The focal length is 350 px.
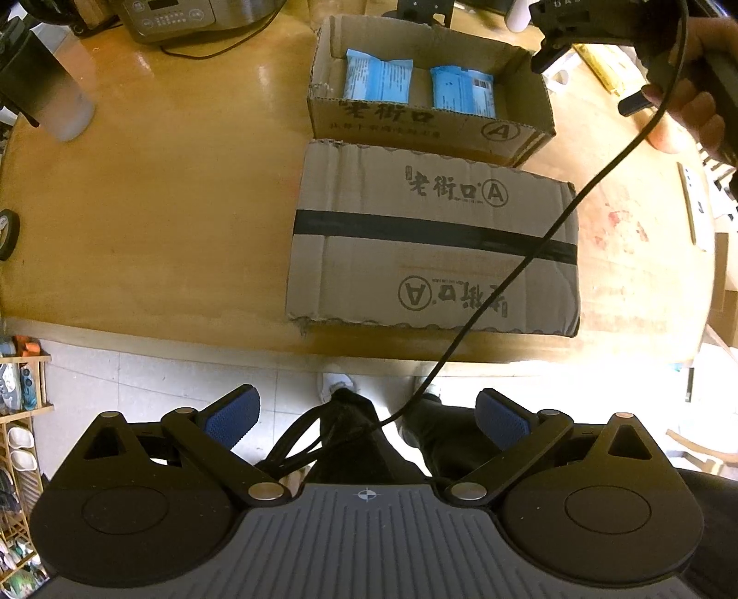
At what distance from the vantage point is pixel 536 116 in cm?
27.4

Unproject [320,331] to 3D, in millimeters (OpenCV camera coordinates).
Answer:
(-40, 18, 305)

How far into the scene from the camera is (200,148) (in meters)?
0.299

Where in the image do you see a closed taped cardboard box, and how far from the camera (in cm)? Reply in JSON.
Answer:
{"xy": [433, 239], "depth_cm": 22.4}

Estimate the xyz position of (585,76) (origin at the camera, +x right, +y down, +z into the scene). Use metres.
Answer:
(0.344, -0.369, 0.358)

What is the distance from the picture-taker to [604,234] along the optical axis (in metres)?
0.335

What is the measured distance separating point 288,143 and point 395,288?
200mm

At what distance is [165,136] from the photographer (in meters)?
0.296

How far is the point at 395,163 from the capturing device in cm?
22.5

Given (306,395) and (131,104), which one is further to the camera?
(306,395)

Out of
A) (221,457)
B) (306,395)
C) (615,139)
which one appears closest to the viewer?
(221,457)

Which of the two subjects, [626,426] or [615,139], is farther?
[615,139]

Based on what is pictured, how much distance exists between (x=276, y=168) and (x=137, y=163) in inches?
6.67

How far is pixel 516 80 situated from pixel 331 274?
0.321 meters

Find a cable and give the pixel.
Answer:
[531, 258]

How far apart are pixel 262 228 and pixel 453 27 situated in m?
0.384

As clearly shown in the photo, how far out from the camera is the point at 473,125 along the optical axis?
0.839 ft

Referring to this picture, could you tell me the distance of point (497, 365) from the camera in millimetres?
313

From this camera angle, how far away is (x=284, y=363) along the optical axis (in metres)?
0.302
